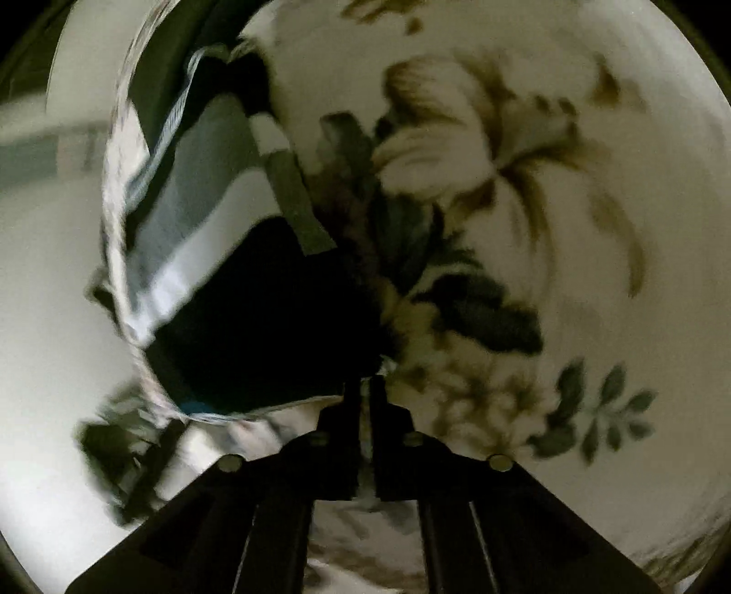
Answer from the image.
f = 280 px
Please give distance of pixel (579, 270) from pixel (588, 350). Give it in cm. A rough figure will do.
About 4 cm apart.

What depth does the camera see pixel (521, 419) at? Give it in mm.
Roughly 120 mm.

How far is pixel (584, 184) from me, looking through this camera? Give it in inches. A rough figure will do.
That's 3 in.

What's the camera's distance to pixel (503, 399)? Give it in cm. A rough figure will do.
Looks like 12 cm.

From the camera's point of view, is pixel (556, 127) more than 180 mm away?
No.

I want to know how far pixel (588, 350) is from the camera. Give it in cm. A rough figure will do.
I'd say 10 cm.

